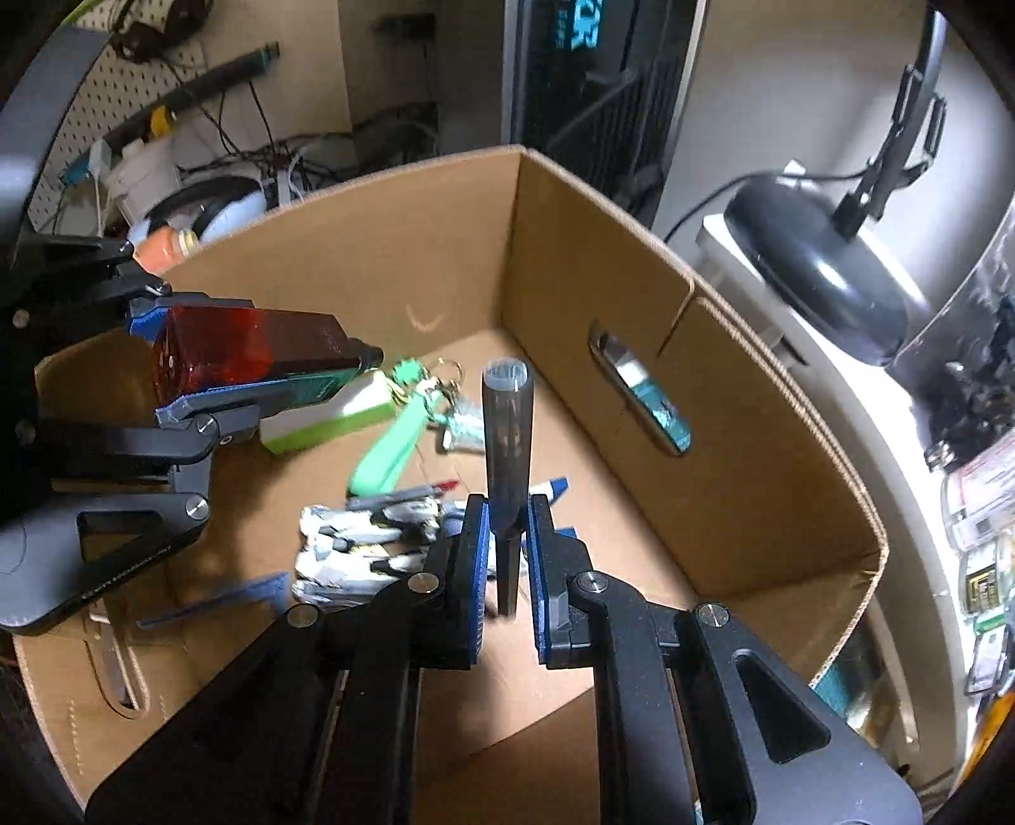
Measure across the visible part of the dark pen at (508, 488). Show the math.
Actual size ~ 1.2 cm
Edge pixels: (487, 488), (528, 488)
Size in the image = 528 - 487 = 41 px
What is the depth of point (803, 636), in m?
0.09
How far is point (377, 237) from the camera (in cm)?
19.0
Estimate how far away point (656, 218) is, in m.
0.38
